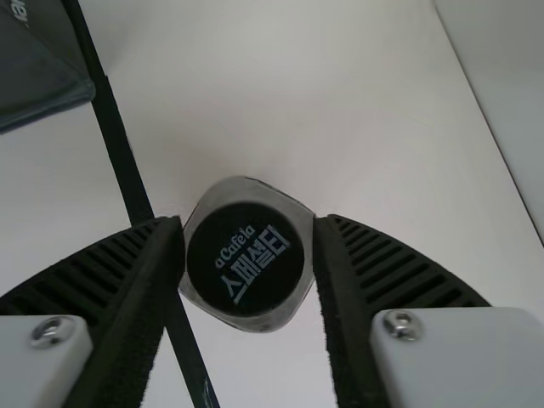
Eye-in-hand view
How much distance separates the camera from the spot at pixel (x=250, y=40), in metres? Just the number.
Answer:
0.292
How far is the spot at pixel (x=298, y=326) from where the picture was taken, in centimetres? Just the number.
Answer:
26.6
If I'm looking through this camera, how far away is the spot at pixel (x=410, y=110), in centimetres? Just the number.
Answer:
29.2
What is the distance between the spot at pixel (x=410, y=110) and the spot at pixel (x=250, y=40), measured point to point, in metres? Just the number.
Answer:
0.153
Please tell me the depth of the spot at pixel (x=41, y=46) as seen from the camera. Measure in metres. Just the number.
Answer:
0.214
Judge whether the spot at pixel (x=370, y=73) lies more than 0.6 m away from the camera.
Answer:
No.
